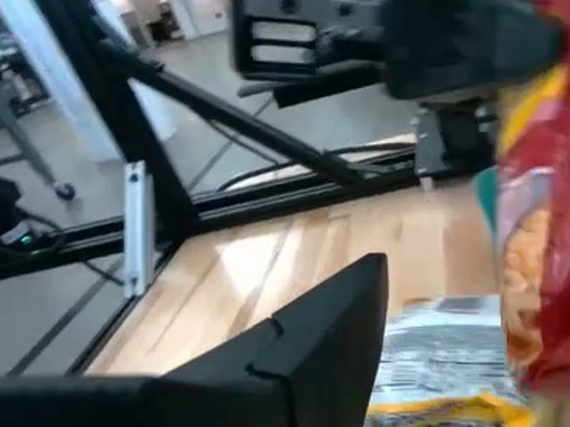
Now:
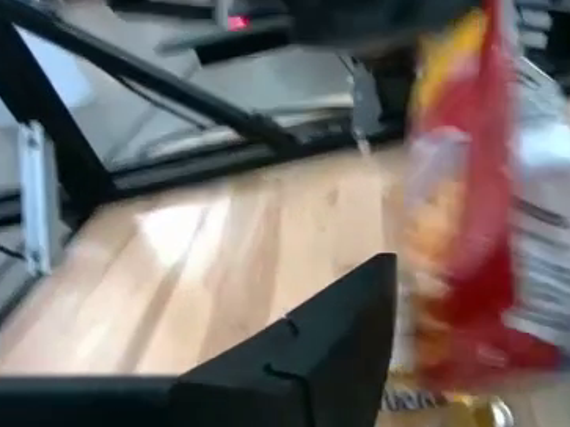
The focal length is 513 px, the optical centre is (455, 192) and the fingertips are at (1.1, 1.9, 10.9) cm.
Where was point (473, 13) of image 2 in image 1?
[555, 66]
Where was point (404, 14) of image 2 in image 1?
[487, 69]
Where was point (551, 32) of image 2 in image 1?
out of view
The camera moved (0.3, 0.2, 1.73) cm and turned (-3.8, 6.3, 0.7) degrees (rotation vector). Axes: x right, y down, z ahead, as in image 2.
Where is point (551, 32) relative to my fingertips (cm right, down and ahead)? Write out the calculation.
Match in image 1: out of view, so can't triangulate
Depth by eye ≈ 22.5 cm
Right of the camera = (x − centre x) × depth ÷ focal length = (551 − 455) × 22.5 ÷ 513 = 4.2 cm
Down from the camera = (y − centre y) × depth ÷ focal length = (32 − 192) × 22.5 ÷ 513 = -7.0 cm
Offset = (right, down, depth) − fingertips = (4.2, -7.0, 22.5) − (1.1, 1.9, 10.9) = (3.1, -8.9, 11.6) cm
Is that point where the fingertips would close? no
